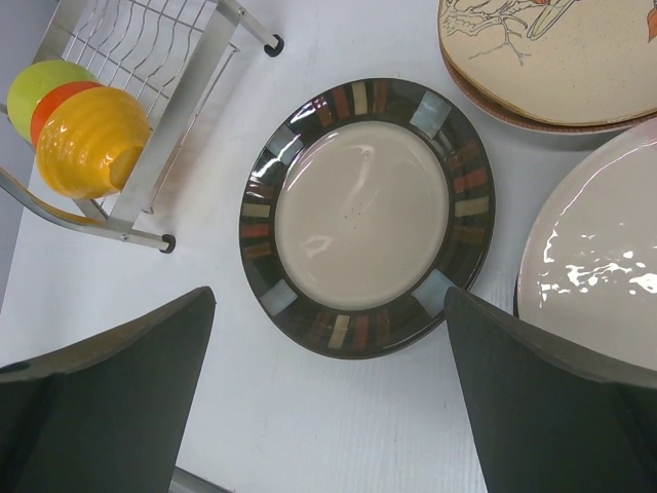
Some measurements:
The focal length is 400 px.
**Question:** Which one are the fingertips closer to: the orange bowl at (51,102) or the yellow bowl at (92,139)?
**Answer:** It would be the yellow bowl.

